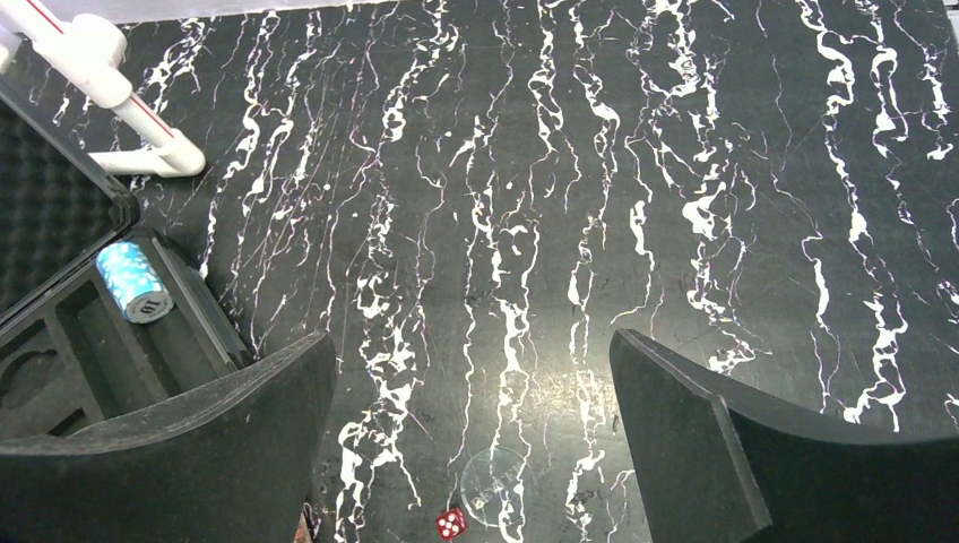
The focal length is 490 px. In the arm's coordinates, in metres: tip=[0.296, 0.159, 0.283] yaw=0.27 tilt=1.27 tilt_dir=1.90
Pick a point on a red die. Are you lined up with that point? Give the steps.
Red die: at (450, 520)
Spot straight below the gripper: (535, 424)
Offset right in the picture ≈ -0.067 m
Offset up in the picture ≈ -0.070 m
Picture right, in the arm's axes = (cos(yaw), sin(yaw)) = (cos(0.27), sin(0.27)) = (0.964, 0.267)
Picture up, in the arm's axes = (-sin(yaw), cos(yaw)) = (-0.267, 0.964)
Move = offset right · picture right + offset up · picture up = -0.067 · (0.964, 0.267) + (-0.070) · (-0.267, 0.964) = (-0.046, -0.085) m
Target = tip + move = (0.296, 0.159) + (-0.046, -0.085) = (0.250, 0.074) m
Distance to move = √((-0.046)² + (-0.085)²) = 0.097 m
Lined up (within 0.02 m)? 0.097 ≥ 0.02, so no
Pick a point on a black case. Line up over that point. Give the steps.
Black case: at (91, 367)
Spot straight below the gripper: (535, 424)
Offset right in the picture ≈ -0.384 m
Offset up in the picture ≈ 0.051 m
Picture right, in the arm's axes = (cos(yaw), sin(yaw)) = (cos(0.27), sin(0.27)) = (0.964, 0.267)
Picture up, in the arm's axes = (-sin(yaw), cos(yaw)) = (-0.267, 0.964)
Move = offset right · picture right + offset up · picture up = -0.384 · (0.964, 0.267) + 0.051 · (-0.267, 0.964) = (-0.384, -0.053) m
Target = tip + move = (0.296, 0.159) + (-0.384, -0.053) = (-0.088, 0.106) m
Distance to move = √((-0.384)² + (-0.053)²) = 0.388 m
Already lined up (within 0.02 m)? 0.388 ≥ 0.02, so no
